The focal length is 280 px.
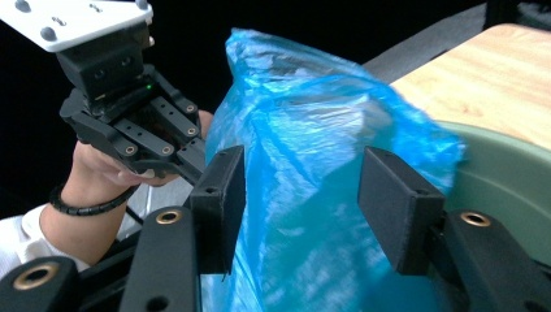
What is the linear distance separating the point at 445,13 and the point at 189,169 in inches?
66.83

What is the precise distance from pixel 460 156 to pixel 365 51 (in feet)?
4.590

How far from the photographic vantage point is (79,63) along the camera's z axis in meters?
0.176

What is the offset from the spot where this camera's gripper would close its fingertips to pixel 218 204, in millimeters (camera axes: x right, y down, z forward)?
(-23, 6, -43)

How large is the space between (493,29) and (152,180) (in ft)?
2.046

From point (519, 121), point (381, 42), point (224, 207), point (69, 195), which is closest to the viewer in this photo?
point (224, 207)

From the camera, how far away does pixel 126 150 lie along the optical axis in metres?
0.188

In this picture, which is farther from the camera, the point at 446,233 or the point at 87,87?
the point at 87,87

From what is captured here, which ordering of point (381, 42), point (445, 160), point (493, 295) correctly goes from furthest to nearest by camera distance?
point (381, 42), point (445, 160), point (493, 295)

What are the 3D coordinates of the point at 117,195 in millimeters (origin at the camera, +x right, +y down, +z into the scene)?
(-171, 44, 306)

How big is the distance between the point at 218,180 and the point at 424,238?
5.7cm

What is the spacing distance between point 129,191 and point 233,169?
0.275 meters

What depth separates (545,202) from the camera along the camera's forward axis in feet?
0.443

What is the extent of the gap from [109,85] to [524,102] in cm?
49.6

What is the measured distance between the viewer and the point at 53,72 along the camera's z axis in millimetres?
866

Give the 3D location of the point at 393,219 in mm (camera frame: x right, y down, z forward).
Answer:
(33, 18, 80)

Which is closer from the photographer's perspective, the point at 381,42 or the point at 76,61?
the point at 76,61

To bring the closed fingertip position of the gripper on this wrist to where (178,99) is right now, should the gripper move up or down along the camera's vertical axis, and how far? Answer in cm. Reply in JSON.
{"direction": "up", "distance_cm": 4.9}

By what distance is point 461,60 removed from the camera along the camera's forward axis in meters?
0.490

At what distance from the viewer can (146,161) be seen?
18.7cm

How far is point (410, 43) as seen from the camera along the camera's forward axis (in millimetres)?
1503

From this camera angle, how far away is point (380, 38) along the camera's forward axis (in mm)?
1391

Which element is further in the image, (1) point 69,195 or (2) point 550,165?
(1) point 69,195

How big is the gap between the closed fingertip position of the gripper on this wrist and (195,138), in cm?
10.7

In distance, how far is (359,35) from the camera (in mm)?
1339

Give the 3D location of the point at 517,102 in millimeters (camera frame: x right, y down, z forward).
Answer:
(336, -74, 388)

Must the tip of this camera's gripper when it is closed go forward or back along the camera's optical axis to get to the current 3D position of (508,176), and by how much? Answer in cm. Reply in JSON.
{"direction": "forward", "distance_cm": 3.5}
